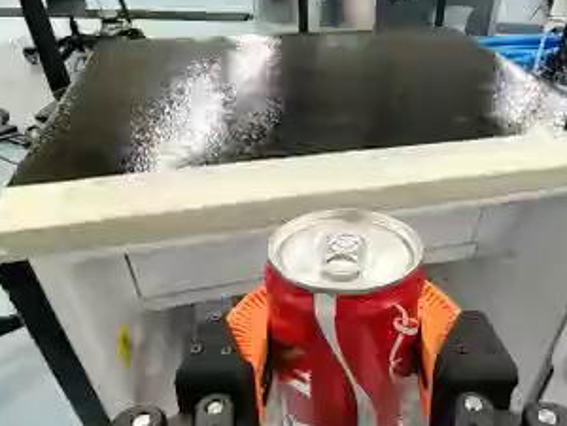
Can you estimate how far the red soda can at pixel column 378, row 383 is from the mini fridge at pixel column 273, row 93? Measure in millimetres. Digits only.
309

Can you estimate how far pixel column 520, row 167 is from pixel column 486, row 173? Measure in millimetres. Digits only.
27

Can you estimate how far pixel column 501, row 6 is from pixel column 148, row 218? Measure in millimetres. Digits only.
3433

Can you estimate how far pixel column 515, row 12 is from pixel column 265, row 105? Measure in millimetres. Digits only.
3300

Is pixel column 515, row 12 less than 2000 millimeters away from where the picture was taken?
No

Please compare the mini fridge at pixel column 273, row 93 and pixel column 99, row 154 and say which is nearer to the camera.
pixel column 99, row 154

